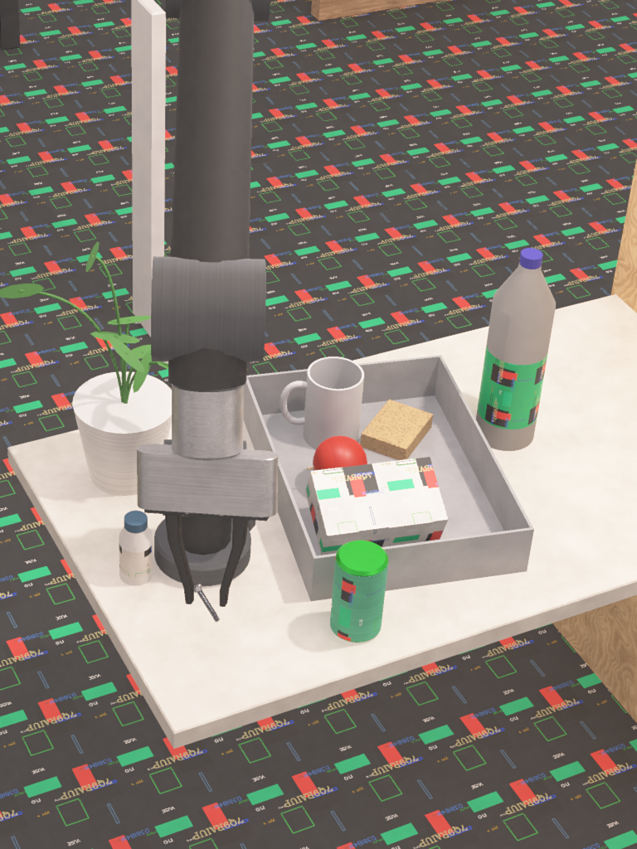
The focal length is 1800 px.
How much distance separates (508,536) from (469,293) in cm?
200.5

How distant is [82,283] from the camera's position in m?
4.251

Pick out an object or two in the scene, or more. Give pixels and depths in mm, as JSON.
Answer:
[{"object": "can", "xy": [358, 590], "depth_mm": 2232}]

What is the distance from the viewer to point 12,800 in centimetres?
301.4

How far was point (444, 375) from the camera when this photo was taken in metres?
2.655

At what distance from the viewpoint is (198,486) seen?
5.716 ft

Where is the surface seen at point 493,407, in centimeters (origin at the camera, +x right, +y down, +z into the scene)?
(25.0, -2.4, 258.5)

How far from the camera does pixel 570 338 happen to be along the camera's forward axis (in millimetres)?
2860

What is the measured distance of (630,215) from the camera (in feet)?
9.444

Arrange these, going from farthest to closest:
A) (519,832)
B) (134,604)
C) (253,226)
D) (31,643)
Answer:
(253,226), (31,643), (519,832), (134,604)

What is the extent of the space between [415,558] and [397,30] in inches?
132.97

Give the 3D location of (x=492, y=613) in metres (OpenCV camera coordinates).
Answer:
(0.226, 0.247, 2.349)

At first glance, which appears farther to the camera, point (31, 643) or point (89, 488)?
point (31, 643)

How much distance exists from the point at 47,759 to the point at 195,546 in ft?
2.961

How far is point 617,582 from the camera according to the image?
7.911 ft

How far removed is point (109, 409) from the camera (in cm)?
243.8

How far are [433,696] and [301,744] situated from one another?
27.0 centimetres

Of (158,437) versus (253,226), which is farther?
(253,226)
